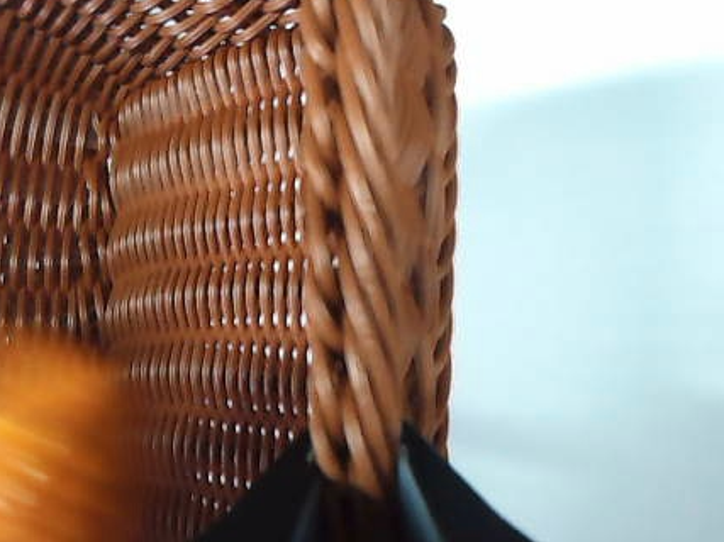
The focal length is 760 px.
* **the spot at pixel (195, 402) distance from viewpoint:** 22.0 centimetres.
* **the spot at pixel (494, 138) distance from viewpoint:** 36.7 centimetres.
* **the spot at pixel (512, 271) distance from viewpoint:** 32.9 centimetres.
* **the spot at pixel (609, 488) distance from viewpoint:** 27.3 centimetres.
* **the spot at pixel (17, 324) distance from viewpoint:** 24.1 centimetres.
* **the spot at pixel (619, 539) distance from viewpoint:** 26.5 centimetres.
